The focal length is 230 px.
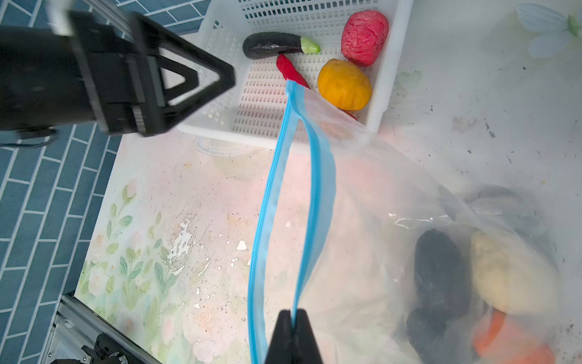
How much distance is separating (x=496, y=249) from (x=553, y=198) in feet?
0.320

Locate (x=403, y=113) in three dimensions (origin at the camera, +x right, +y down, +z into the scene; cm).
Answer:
(17.5, -9.9, 36.2)

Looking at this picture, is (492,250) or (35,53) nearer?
(35,53)

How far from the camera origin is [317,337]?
0.303 m

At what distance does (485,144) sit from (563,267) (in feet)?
0.506

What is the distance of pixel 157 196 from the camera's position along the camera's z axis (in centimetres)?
54.6

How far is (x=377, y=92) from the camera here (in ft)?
0.907

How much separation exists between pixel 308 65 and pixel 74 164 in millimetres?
650

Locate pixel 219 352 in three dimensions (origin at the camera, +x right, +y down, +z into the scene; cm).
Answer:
(-12.7, 28.2, 39.7)

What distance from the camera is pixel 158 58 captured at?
0.547 feet

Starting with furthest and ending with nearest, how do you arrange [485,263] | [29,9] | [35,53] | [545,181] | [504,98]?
[29,9] → [504,98] → [545,181] → [485,263] → [35,53]

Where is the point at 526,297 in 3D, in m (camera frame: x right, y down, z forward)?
(0.243, 0.111, 0.234)

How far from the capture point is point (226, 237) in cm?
44.3

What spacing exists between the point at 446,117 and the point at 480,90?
53 mm

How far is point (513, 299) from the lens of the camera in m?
0.235

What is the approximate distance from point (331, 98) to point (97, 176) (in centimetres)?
69.9

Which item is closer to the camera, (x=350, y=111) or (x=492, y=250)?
(x=492, y=250)

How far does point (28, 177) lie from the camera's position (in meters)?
0.538

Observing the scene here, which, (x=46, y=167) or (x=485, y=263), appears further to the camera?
(x=46, y=167)

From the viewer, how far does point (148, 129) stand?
6.57 inches

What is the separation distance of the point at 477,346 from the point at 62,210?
2.888ft

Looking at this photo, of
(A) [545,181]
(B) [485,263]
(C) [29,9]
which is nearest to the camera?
(B) [485,263]

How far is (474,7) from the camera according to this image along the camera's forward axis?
1.171 ft
